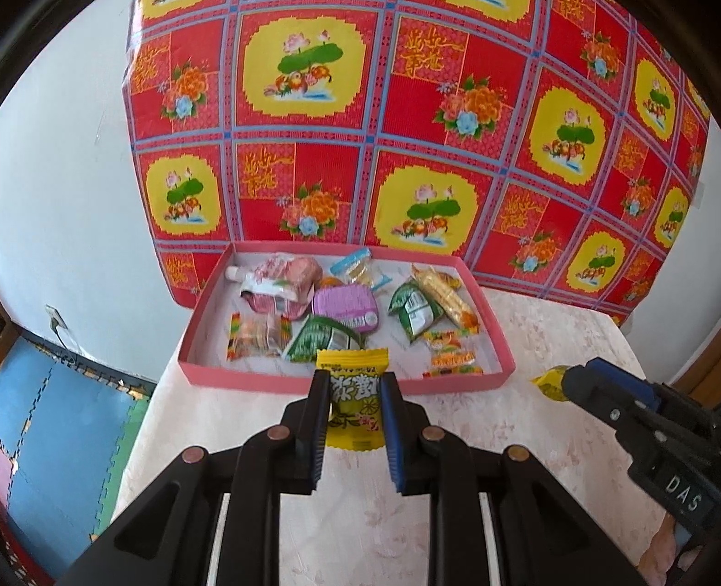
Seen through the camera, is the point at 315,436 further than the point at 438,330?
No

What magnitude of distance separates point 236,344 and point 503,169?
317mm

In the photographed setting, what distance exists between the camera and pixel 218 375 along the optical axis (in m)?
0.18

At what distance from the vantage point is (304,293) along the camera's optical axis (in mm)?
257

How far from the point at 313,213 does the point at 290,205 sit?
27 mm

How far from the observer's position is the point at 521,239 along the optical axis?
31.2cm

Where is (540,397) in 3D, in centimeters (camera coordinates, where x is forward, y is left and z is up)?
(23.0, -18.5, -10.4)

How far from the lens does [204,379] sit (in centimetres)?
18.6

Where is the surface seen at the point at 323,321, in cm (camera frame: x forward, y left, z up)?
(21.3, 2.8, -2.2)

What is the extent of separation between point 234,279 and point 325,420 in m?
0.23

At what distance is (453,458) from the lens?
65 millimetres

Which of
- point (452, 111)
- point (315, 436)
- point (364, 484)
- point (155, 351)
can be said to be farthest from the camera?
point (155, 351)

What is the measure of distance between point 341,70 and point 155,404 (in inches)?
13.09

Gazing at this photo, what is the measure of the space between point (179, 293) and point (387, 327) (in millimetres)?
332

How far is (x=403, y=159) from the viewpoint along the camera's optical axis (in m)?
0.26

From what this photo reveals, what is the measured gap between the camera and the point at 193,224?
1.001 feet

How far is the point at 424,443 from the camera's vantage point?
7.3 centimetres

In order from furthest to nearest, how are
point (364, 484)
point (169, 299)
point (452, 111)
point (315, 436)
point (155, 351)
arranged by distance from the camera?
point (155, 351)
point (169, 299)
point (452, 111)
point (364, 484)
point (315, 436)

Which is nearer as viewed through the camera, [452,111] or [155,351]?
[452,111]

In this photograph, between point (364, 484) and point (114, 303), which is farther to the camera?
point (114, 303)

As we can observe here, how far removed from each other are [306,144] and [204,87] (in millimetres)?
132

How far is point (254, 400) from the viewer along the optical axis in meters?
0.20

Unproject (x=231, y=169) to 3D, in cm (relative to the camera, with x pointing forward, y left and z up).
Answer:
(26.2, 13.8, 13.6)
